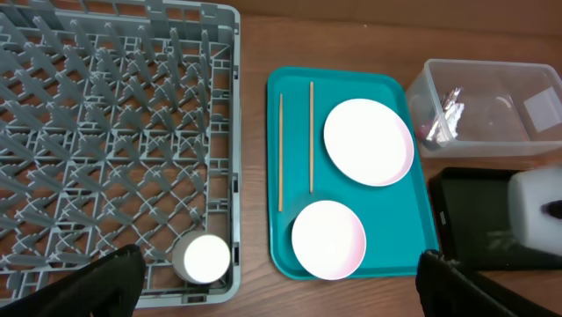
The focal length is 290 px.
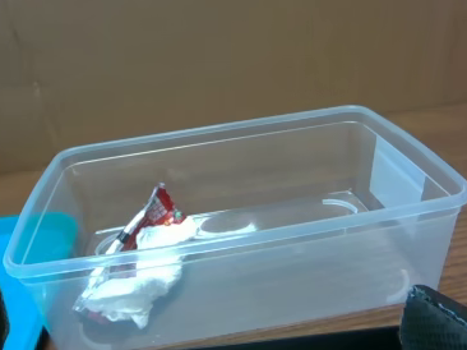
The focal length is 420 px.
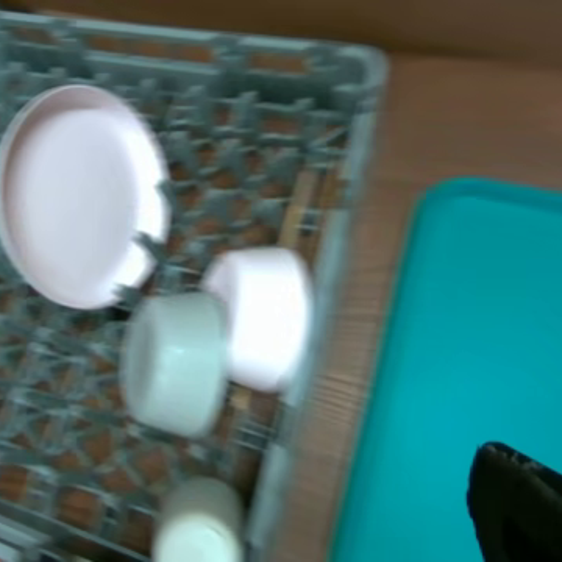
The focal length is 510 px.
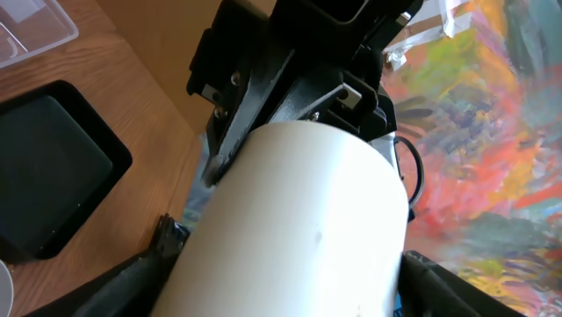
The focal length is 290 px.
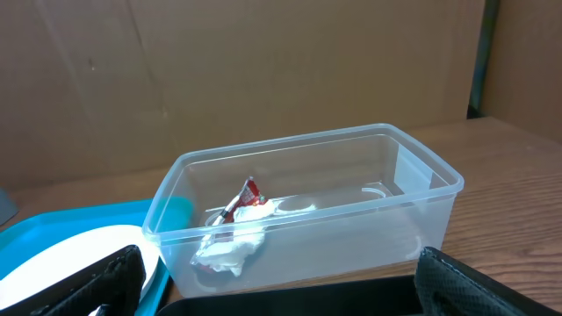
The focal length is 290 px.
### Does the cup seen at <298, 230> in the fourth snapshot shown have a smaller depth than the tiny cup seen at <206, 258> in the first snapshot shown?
Yes.

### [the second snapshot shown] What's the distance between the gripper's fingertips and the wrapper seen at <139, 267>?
172 mm.

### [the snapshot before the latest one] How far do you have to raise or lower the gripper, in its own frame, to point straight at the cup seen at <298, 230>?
Up 27 mm.

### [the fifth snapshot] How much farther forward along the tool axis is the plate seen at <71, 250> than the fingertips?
213 mm.

